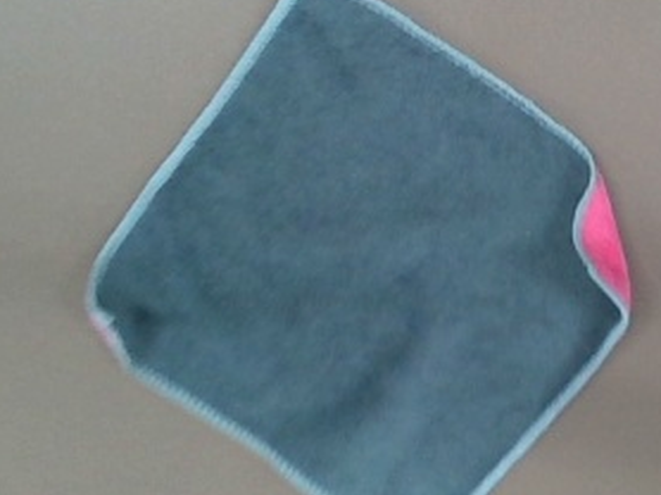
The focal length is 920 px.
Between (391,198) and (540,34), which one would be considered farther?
(391,198)

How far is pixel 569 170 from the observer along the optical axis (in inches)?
17.64

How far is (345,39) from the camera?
1.475ft

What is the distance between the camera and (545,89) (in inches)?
17.35

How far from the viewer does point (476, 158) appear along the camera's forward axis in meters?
0.454

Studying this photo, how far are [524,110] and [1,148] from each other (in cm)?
26.0

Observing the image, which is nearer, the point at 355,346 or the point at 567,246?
the point at 567,246

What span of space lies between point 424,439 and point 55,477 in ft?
0.659

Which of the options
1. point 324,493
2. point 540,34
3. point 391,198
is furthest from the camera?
point 324,493

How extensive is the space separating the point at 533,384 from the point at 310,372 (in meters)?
0.118

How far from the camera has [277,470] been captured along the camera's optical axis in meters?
0.511

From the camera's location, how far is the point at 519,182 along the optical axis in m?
0.454

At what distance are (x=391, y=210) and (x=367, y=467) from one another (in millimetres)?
143

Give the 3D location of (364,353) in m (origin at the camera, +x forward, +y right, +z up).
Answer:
(0.487, 0.019, -0.055)

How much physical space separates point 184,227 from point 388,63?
0.133m

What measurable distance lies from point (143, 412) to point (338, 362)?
108mm

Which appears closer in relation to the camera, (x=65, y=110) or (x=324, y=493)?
(x=65, y=110)

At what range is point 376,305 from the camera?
480 millimetres

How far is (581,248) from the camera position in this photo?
453mm

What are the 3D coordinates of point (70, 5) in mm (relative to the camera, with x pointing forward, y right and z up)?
(467, -122, 116)

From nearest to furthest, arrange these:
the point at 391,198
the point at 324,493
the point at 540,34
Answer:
the point at 540,34
the point at 391,198
the point at 324,493

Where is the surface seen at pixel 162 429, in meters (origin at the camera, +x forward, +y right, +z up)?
(0.515, -0.087, -0.097)

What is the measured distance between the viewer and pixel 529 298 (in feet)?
1.533
